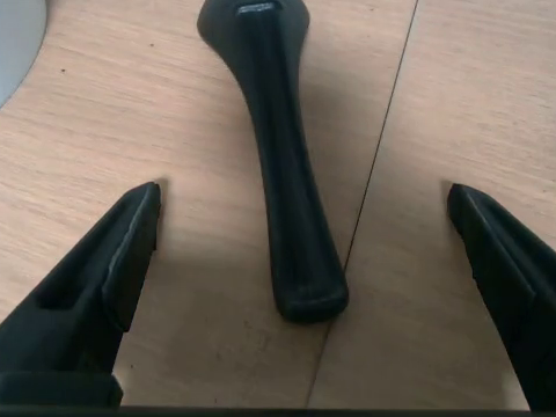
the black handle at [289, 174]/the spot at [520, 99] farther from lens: spot at [520, 99]
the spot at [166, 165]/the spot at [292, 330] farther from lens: spot at [166, 165]
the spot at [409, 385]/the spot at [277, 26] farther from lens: spot at [277, 26]
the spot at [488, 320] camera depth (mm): 121
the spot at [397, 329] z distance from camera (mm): 121
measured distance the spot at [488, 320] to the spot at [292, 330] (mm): 63
